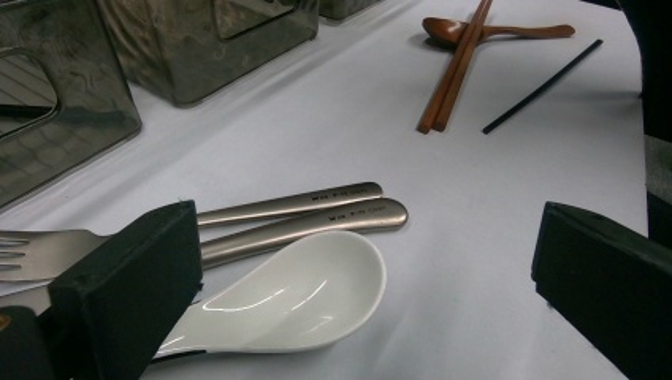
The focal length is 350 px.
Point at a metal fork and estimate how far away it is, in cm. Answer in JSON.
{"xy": [38, 254], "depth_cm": 13.9}
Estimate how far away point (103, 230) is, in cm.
15.3
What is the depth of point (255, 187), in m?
0.179
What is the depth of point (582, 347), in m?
0.138
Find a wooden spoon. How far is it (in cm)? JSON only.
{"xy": [444, 29], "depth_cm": 30.0}
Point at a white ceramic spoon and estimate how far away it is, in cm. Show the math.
Position in the image: (305, 300)
Endpoints: (195, 351), (381, 258)
Apparent size = √((381 − 195)² + (351 − 258)²) = 208 px
Real size ≈ 7.2 cm
Depth = focal length × real size ÷ apparent size = 350 × 7.2 ÷ 208 = 12.1 cm
